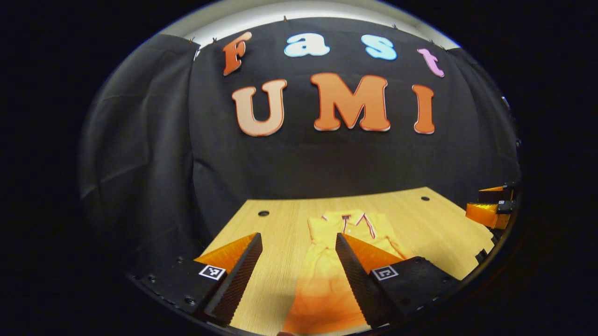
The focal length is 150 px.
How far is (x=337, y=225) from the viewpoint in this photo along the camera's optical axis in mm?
528

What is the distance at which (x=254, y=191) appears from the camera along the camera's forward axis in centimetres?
79.3

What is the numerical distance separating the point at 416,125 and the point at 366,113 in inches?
11.59

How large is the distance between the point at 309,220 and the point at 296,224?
0.186 feet

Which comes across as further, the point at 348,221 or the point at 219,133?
the point at 219,133

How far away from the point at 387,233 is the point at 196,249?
3.310 feet

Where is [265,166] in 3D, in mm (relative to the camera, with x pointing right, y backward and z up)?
(-173, -745, 29)

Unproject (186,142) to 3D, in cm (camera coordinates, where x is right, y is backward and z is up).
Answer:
(-64.2, -66.3, 18.7)

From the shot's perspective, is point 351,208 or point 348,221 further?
point 351,208

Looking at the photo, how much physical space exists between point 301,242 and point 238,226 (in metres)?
0.293

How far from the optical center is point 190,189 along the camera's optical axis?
27.42 inches

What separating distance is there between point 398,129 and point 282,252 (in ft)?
2.670

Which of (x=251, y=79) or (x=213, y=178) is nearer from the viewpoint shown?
(x=251, y=79)

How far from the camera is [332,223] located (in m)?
0.546

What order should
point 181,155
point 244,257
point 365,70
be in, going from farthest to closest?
1. point 181,155
2. point 365,70
3. point 244,257

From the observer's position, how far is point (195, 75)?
1.844 feet

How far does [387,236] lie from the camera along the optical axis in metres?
0.397

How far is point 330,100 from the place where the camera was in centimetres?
61.1

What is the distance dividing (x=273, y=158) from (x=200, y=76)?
0.763m

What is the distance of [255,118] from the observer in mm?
666

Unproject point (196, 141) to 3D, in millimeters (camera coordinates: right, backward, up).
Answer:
(-588, -700, 195)

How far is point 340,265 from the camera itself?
1.082ft

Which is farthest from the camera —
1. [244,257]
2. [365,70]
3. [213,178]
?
[213,178]
